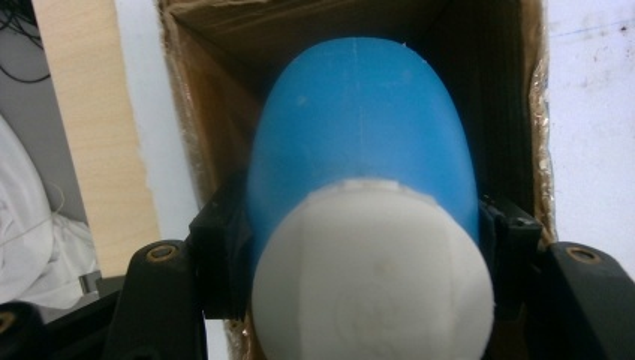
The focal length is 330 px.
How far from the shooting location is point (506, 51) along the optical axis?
92 mm

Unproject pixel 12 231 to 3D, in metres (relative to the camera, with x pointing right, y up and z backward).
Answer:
(-0.943, -0.159, -0.998)

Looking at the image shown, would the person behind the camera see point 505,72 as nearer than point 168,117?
Yes

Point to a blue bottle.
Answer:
(360, 150)

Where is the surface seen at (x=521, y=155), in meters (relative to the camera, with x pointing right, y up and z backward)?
(0.059, 0.007, -0.094)

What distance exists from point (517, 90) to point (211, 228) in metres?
0.089

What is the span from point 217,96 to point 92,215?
0.892 feet

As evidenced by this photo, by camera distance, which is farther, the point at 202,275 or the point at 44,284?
the point at 44,284

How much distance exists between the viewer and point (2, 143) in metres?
1.017

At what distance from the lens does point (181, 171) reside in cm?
27.5

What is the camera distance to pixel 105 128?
0.957 ft

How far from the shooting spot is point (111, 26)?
0.277 m

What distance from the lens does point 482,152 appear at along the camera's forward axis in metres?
0.106

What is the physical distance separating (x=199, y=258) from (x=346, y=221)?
37 mm

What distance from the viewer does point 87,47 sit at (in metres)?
0.284

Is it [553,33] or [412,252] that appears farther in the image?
[553,33]

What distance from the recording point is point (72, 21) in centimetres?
28.3

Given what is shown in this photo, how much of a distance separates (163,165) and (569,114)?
1.042 feet
